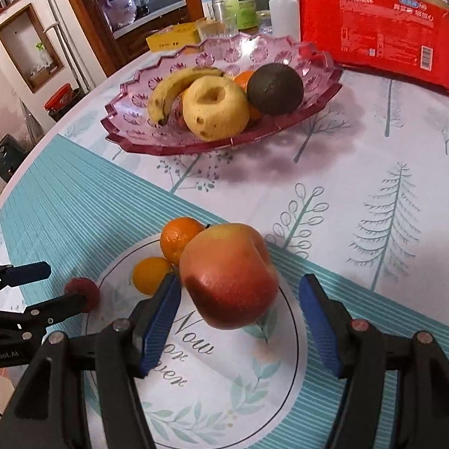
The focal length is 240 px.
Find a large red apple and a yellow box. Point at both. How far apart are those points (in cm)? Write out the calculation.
Large red apple: at (229, 275), depth ~ 12.4 cm
Yellow box: at (175, 36), depth ~ 45.0 cm
Offset across the image ~ 50.1 cm
Depth offset = 45.0 - 12.4 = 32.6 cm
Straight-line distance = sqrt(offset across the image**2 + depth offset**2) = sqrt(50.1**2 + 32.6**2) = 59.8 cm
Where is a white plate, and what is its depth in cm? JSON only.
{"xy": [218, 390], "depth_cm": 14.1}
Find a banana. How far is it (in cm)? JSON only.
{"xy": [168, 89], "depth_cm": 26.1}
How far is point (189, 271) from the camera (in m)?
0.135
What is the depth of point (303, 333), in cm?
15.4
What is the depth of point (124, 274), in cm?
20.1
